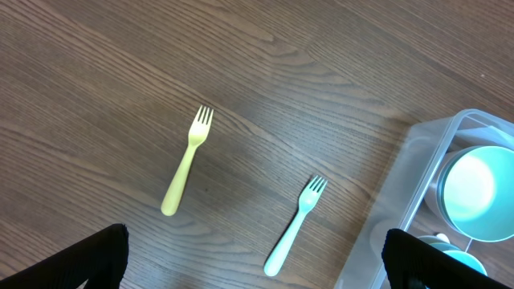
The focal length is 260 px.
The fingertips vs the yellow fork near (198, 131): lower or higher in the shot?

lower

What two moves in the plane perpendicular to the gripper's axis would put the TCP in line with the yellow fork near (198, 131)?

left 8.2 cm, down 7.0 cm

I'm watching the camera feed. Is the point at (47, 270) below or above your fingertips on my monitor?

below

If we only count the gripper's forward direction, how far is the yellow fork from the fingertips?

26.3 cm

